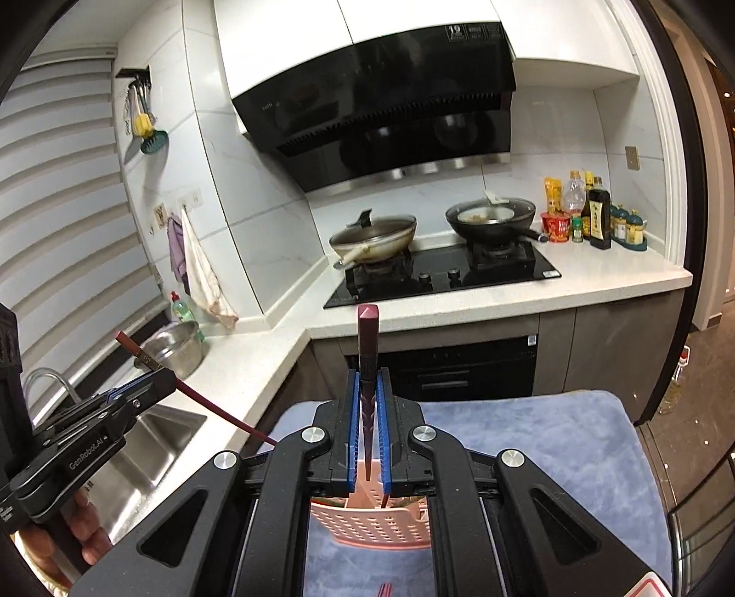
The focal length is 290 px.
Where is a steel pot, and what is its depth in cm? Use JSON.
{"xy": [366, 241], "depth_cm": 89.0}
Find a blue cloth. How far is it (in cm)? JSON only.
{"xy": [580, 436], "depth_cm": 33.0}
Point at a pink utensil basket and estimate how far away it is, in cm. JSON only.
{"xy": [361, 523], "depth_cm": 24.9}
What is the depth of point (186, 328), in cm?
84.4
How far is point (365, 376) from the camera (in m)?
0.112
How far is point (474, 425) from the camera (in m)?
0.440
